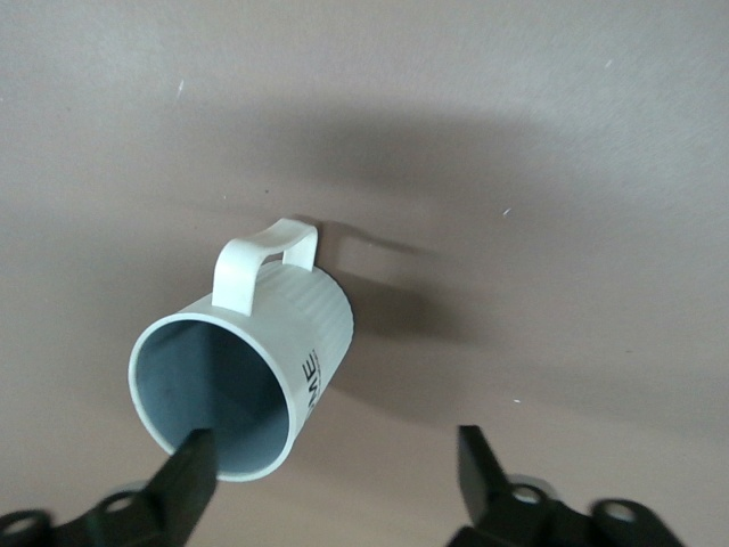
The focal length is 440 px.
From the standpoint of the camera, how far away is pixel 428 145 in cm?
22.4

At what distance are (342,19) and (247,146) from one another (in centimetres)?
8.4

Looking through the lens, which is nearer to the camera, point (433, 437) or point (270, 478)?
point (433, 437)

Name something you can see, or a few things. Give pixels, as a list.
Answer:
- cup (257, 376)

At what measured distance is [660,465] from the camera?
0.241 m

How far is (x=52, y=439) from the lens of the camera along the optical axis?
0.382 metres

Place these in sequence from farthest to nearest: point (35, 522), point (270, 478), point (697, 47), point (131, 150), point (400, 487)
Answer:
point (270, 478)
point (400, 487)
point (131, 150)
point (697, 47)
point (35, 522)

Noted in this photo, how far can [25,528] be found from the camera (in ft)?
0.313

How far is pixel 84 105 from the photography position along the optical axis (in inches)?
10.73

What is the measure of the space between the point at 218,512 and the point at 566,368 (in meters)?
0.291

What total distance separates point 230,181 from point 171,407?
5.14 inches

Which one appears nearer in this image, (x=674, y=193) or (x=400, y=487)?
(x=674, y=193)

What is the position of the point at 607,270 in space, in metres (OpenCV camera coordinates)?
(0.120, -0.002, 0.219)

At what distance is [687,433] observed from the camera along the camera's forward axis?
0.761 ft

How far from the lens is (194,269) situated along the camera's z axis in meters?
0.287

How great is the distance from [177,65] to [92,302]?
182mm

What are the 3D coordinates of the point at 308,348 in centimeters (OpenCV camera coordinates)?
(-2.7, 3.3, 20.3)

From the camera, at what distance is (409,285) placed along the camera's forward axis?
250 mm
